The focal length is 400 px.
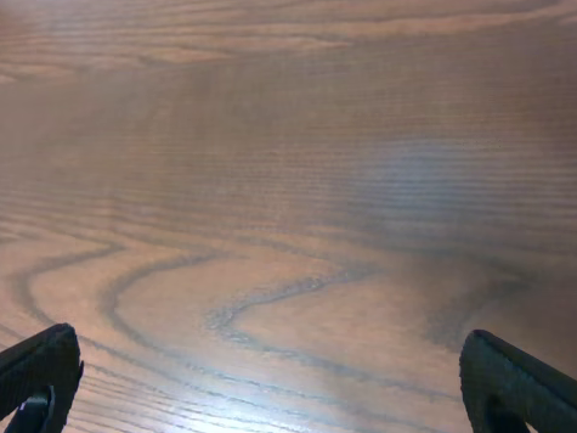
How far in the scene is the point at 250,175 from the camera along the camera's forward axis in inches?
11.73

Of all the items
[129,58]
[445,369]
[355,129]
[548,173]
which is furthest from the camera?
[129,58]

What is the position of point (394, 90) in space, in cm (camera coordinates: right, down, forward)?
(7.6, -9.1, 29.0)

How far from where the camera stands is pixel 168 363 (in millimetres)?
266

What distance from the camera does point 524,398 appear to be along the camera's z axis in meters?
0.071

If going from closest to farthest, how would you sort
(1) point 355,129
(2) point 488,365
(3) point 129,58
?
1. (2) point 488,365
2. (1) point 355,129
3. (3) point 129,58

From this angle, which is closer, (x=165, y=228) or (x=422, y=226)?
(x=422, y=226)

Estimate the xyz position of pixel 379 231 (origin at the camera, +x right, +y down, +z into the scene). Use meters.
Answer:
(0.058, 0.010, 0.259)

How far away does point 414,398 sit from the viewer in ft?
0.729

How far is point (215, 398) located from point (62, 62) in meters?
0.380

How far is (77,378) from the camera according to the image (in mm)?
93

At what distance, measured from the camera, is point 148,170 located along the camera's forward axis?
0.327m

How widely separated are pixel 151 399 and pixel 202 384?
0.127ft

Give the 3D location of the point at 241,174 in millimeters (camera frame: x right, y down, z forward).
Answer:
(-37, -32, 301)

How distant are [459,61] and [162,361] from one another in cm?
29.6

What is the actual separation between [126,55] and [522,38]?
34.2 centimetres

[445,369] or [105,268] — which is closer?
[445,369]

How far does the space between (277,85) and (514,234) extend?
0.201 metres

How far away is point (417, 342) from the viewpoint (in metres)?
0.231

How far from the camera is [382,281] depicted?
0.248m

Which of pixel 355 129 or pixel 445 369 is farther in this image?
pixel 355 129

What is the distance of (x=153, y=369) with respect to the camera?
26.8cm

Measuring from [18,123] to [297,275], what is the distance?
34.6cm
